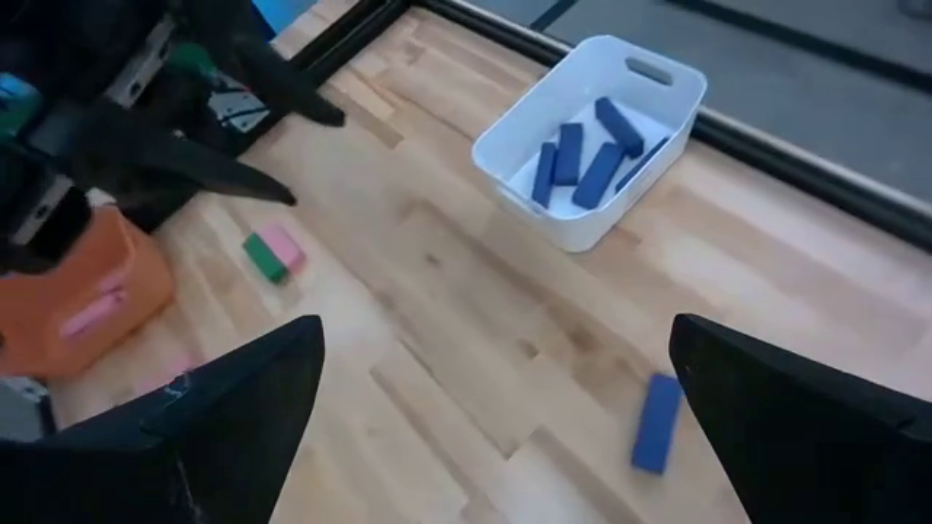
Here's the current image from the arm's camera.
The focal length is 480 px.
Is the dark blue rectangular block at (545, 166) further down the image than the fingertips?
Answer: No.
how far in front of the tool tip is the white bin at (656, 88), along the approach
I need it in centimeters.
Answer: 40.6 cm.
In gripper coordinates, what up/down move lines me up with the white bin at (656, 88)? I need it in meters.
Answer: Up 0.050 m.
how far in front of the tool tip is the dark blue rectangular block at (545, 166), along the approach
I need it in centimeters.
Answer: 40.1 cm.
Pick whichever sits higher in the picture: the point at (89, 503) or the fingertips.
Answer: The fingertips.
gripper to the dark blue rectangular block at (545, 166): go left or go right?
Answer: Right.
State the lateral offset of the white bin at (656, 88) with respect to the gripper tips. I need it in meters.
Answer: Right 0.181 m.
